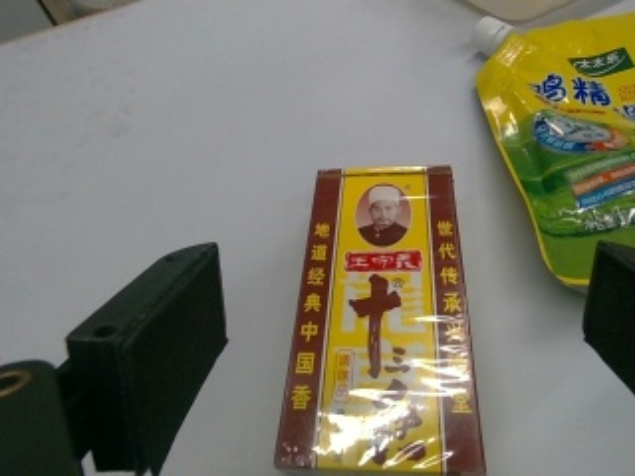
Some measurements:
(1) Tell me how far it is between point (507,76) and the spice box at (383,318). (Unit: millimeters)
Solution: Best guess: 168 millimetres.
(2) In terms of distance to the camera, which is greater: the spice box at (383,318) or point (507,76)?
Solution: That would be point (507,76).
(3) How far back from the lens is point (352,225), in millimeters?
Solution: Looks like 169 millimetres.
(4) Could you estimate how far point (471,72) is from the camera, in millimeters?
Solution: Close to 257 millimetres.
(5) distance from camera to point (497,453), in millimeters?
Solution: Around 132 millimetres.
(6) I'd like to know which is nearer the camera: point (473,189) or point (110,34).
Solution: Point (473,189) is in front.
